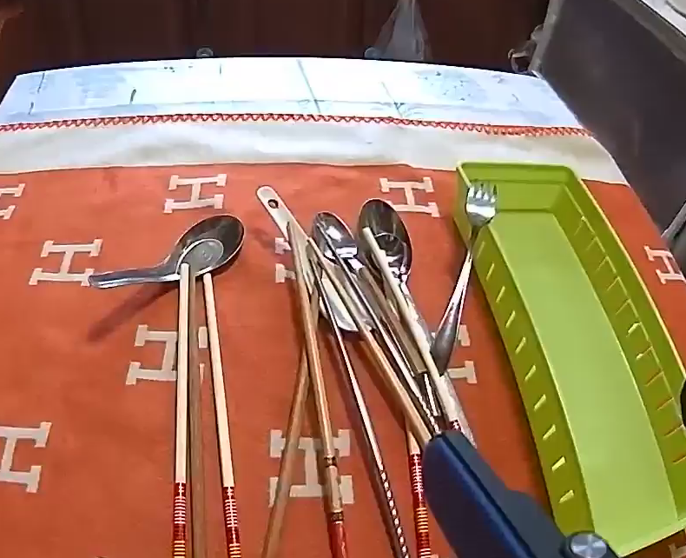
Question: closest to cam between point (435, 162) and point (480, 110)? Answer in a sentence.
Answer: Of the two, point (435, 162) and point (480, 110), the one nearest the camera is point (435, 162).

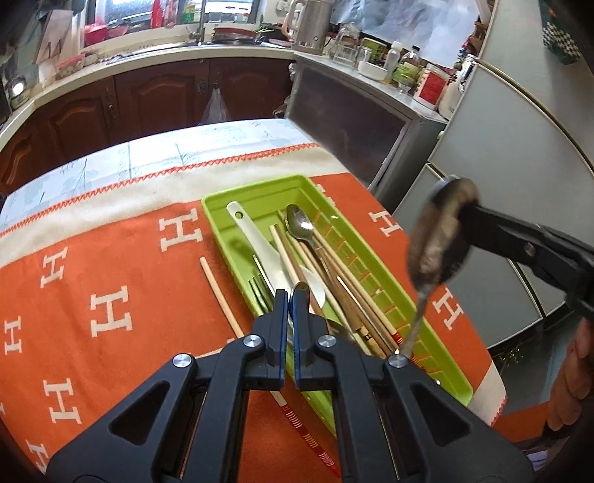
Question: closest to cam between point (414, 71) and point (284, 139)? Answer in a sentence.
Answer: Of the two, point (414, 71) and point (284, 139), the one nearest the camera is point (284, 139).

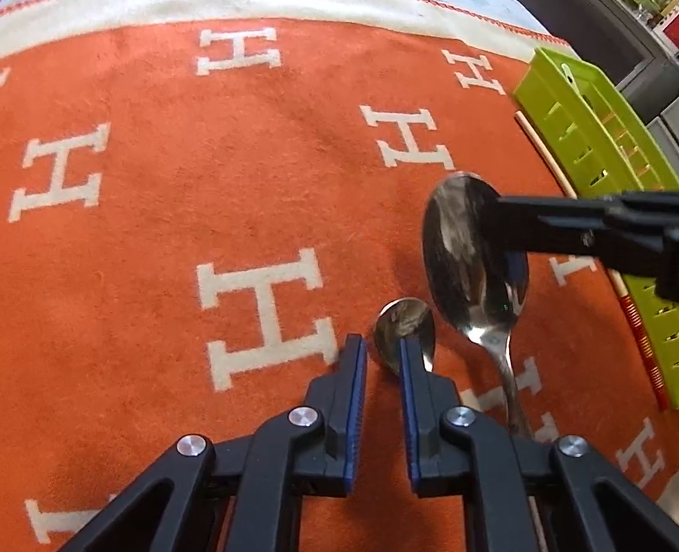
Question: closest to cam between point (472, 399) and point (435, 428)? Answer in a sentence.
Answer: Of the two, point (472, 399) and point (435, 428), the one nearest the camera is point (435, 428).

